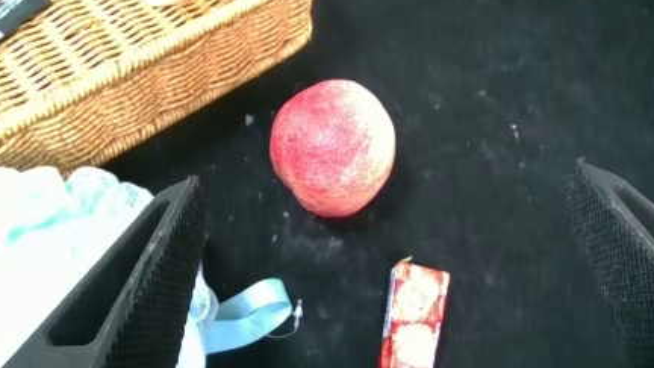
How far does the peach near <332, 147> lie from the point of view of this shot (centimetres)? around 23.4 cm
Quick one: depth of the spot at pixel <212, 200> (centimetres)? around 28.3 cm
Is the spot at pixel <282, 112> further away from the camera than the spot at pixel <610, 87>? no
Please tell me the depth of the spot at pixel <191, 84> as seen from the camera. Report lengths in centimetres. around 28.2 cm
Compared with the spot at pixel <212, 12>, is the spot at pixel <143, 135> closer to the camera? no
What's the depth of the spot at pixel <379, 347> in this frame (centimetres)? around 26.0 cm
